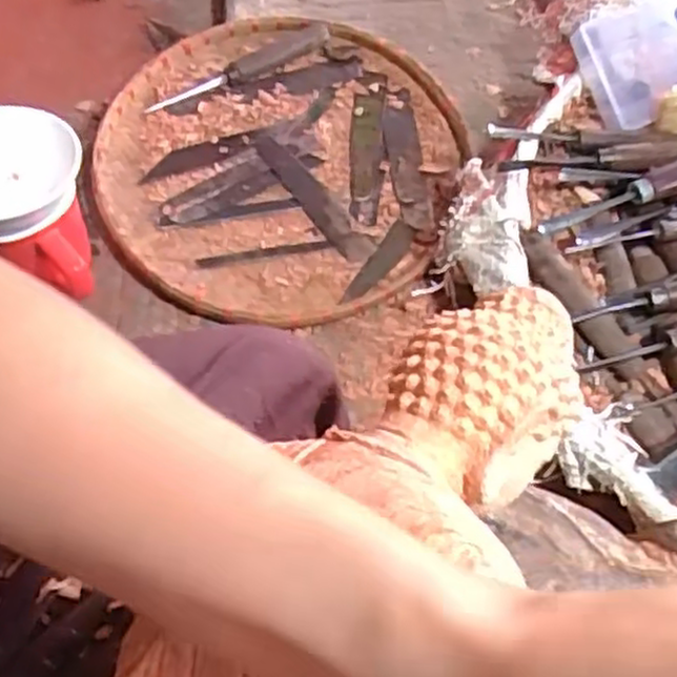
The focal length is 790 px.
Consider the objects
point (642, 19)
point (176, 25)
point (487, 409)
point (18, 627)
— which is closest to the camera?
point (487, 409)

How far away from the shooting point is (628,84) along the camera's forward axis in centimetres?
57.5

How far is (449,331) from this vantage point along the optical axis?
0.290 meters

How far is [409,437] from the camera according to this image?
0.276 metres

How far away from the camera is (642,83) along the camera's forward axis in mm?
587

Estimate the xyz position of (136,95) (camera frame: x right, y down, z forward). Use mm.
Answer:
(-176, -211, 663)

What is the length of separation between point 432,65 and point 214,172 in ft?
0.760

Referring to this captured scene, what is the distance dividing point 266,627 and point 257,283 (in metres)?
0.427

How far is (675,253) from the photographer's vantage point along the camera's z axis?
0.518 metres

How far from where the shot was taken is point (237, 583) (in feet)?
0.580

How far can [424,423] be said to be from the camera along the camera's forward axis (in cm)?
28.0

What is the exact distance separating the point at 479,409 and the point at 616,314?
0.830ft

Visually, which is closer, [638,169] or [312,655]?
[312,655]

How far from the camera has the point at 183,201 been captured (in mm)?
617

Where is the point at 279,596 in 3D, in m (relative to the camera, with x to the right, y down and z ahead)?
(-0.013, 0.055, 0.171)

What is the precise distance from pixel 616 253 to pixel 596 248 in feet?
0.044

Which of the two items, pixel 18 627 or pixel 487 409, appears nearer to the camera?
pixel 487 409

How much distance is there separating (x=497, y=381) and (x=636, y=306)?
24.8 centimetres

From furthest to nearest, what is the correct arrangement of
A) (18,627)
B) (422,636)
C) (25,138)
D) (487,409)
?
(25,138)
(18,627)
(487,409)
(422,636)

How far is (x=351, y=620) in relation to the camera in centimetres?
16.2

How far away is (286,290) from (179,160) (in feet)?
0.516

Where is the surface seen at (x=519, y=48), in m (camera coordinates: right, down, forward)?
(0.162, -0.261, 0.701)

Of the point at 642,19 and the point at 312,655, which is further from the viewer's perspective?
the point at 642,19
